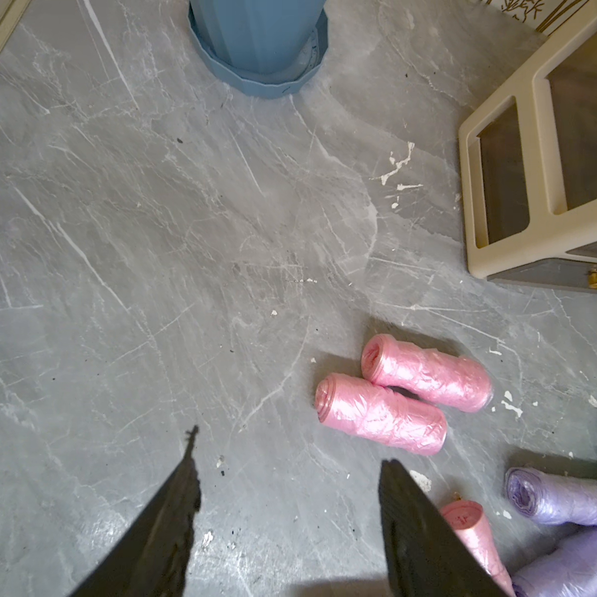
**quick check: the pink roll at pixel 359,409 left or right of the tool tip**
Right

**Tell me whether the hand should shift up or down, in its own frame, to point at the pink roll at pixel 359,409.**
Down

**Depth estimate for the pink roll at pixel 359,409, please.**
About 9.7 inches

